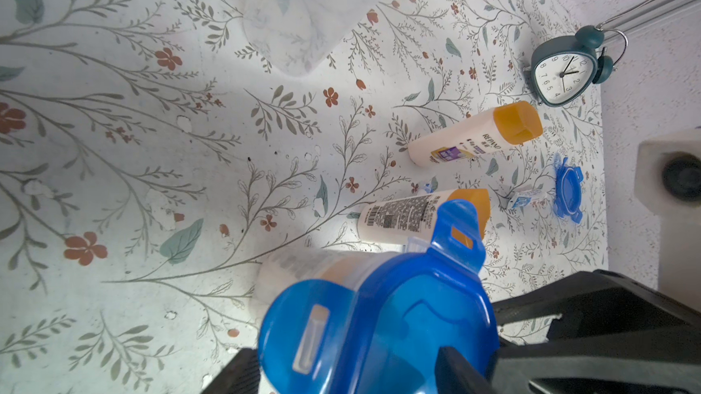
Camera distance of the white bottle located at (467, 141)?
24.0 cm.
Looking through the gripper camera, what's the vertical distance between the gripper's aim line and the white bottle located at (467, 141)?
Up 2.9 cm.
Could you tell me how far to the left or right the white bottle located at (467, 141) is from the fingers?
Right 10.0 cm.
